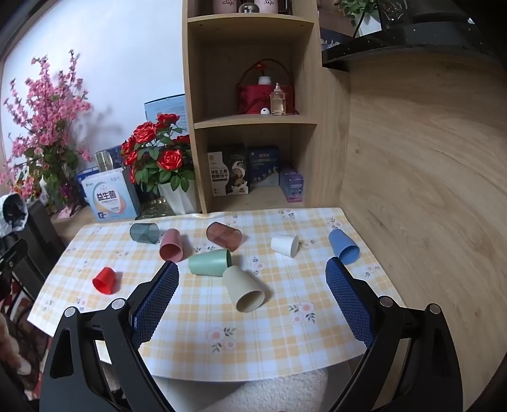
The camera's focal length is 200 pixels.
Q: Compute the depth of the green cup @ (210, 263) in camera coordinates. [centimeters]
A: about 47.2 centimeters
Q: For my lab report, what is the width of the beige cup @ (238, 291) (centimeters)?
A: about 6.5 centimeters
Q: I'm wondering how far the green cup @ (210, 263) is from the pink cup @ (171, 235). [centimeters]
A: about 17.6 centimeters
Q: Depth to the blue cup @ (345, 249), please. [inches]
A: about 20.6 inches
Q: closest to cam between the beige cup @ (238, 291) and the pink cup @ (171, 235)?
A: the beige cup
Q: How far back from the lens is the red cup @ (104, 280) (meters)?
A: about 0.408 meters
